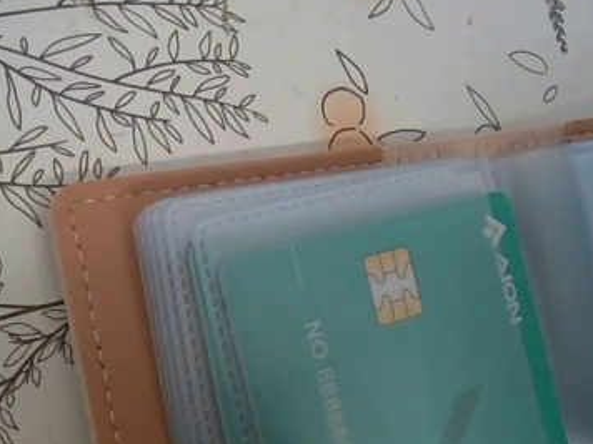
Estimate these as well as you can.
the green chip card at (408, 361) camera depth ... 10.6 cm.
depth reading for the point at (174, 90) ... 10.8 cm.
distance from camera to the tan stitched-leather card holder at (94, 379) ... 9.2 cm.
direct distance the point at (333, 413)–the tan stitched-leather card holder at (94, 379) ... 3.6 cm.
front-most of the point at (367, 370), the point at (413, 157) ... The point at (367, 370).
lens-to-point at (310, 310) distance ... 10.0 cm.
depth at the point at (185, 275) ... 9.6 cm.
